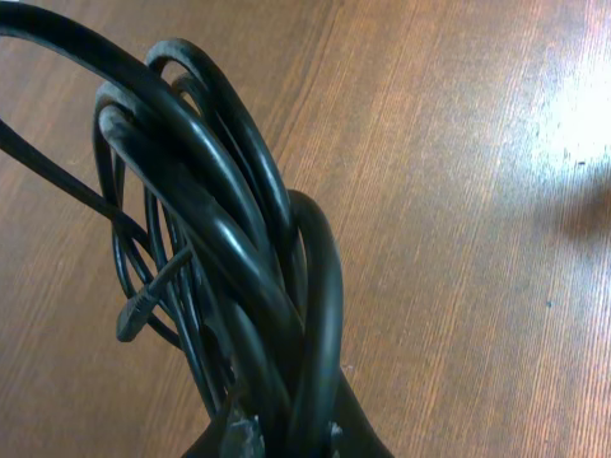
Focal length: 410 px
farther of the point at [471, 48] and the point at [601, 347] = point at [471, 48]
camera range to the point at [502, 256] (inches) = 12.7
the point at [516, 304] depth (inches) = 12.2
